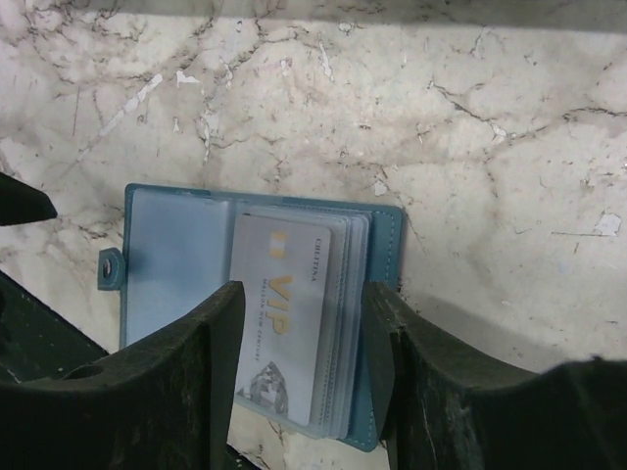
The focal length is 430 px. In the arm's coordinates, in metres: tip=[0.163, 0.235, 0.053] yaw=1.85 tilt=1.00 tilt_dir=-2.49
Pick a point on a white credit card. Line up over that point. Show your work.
White credit card: at (281, 249)
Spot straight below the gripper: (342, 283)
Gap right in the picture: about -0.029 m
Gap up in the picture: about 0.015 m
Picture right, in the arm's axes = (cos(yaw), sin(yaw)) = (cos(1.85), sin(1.85)) = (-0.276, 0.961)
Picture up, in the arm's axes = (-sin(yaw), cos(yaw)) = (-0.961, -0.276)
Move = gap right * picture right + gap up * picture up = -0.029 * (-0.276, 0.961) + 0.015 * (-0.961, -0.276) = (-0.006, -0.032) m
Goal = tip + move = (0.163, 0.235) + (-0.006, -0.032) = (0.157, 0.203) m
Distance to move = sqrt((-0.006)^2 + (-0.032)^2) = 0.033 m
Already lined up (within 0.02 m)? 0.033 >= 0.02, so no
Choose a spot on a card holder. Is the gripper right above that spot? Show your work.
Card holder: at (168, 268)
Spot straight below the gripper: (342, 283)
Gap right in the picture: about -0.102 m
Gap up in the picture: about 0.004 m
Picture right, in the arm's axes = (cos(yaw), sin(yaw)) = (cos(1.85), sin(1.85)) = (-0.276, 0.961)
Picture up, in the arm's axes = (-sin(yaw), cos(yaw)) = (-0.961, -0.276)
Move = gap right * picture right + gap up * picture up = -0.102 * (-0.276, 0.961) + 0.004 * (-0.961, -0.276) = (0.024, -0.099) m
Goal = tip + move = (0.163, 0.235) + (0.024, -0.099) = (0.187, 0.136) m
Distance to move = sqrt(0.024^2 + (-0.099)^2) = 0.102 m
Lined up (within 0.02 m)? 0.102 >= 0.02, so no
